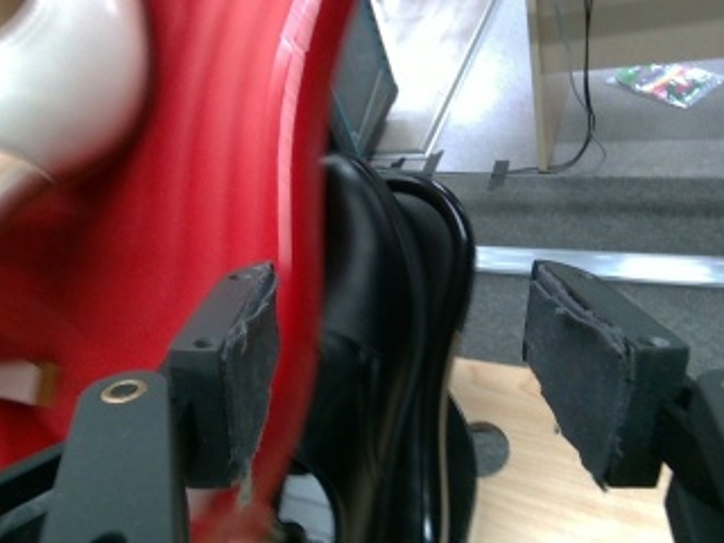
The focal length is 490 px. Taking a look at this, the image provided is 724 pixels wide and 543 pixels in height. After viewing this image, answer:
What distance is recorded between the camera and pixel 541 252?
139.8 cm

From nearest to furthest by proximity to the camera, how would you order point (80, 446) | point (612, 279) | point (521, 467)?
point (80, 446)
point (521, 467)
point (612, 279)

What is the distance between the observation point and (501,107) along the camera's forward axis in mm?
1900

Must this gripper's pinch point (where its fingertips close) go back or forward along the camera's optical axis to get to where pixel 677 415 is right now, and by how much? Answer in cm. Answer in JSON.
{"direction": "back", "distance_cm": 4.6}

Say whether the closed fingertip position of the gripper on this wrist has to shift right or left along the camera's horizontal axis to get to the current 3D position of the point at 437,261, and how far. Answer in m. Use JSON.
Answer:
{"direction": "right", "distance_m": 0.037}

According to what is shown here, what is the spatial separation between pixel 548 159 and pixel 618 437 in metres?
1.698

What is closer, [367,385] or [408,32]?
[367,385]

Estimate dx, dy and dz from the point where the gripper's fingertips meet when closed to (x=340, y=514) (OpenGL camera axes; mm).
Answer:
(-20, -121, -145)

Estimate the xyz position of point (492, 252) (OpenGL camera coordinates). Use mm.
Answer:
(385, 57, -1456)

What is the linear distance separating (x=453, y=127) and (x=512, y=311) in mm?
909

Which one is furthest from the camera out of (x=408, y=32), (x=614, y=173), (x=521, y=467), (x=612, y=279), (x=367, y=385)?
(x=408, y=32)

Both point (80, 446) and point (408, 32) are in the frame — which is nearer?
point (80, 446)

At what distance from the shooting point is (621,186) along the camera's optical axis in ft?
4.790

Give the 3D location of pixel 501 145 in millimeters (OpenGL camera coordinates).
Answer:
(495, 447, -1747)

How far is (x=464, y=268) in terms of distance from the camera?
301mm

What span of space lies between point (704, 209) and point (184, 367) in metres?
1.580

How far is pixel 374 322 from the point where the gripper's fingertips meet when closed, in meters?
0.158

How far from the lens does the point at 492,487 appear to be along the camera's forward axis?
0.406 m

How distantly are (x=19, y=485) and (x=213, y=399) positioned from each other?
2.8cm

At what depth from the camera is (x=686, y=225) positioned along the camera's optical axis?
51.16 inches

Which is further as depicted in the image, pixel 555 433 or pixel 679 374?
pixel 555 433

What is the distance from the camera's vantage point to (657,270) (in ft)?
4.079

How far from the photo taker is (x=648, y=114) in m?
1.616

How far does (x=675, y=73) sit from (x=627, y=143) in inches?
15.52

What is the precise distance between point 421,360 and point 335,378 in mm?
59

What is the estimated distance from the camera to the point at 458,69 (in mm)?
2165

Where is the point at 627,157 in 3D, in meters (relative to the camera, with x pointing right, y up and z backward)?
(0.830, 0.357, -1.526)
